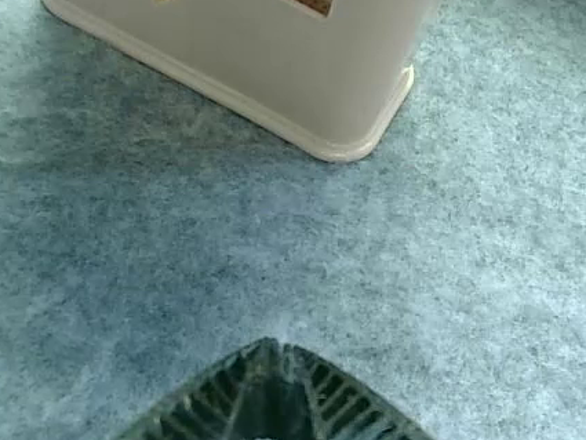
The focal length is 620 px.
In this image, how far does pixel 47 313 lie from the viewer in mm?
179

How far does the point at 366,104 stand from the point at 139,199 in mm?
83

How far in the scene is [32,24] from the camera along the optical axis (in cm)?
23.9

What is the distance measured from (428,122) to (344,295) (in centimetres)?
9.2

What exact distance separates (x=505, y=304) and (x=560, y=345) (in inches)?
0.89

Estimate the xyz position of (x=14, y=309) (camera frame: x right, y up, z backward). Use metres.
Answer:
(-0.078, -0.025, -0.178)

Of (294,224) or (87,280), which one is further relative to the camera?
(294,224)

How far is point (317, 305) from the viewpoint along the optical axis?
19.7 cm

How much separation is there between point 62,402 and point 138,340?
0.083ft

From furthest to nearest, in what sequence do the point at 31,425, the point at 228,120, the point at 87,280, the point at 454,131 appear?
the point at 454,131 → the point at 228,120 → the point at 87,280 → the point at 31,425

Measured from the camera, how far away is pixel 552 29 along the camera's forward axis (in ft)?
1.00

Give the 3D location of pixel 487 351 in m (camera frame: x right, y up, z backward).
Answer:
(0.064, -0.043, -0.201)

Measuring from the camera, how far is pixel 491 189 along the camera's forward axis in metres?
0.24

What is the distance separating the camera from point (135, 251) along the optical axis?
0.20m

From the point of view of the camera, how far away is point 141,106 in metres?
0.23

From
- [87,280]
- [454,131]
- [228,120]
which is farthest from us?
[454,131]

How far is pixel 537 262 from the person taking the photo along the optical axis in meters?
0.23

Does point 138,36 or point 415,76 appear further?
point 415,76

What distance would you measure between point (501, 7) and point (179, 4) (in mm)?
170

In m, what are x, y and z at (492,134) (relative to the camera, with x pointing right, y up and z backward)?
(0.083, 0.036, -0.257)

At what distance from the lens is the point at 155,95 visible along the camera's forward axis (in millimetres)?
231

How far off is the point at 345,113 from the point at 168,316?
0.09 meters

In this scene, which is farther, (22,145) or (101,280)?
(22,145)
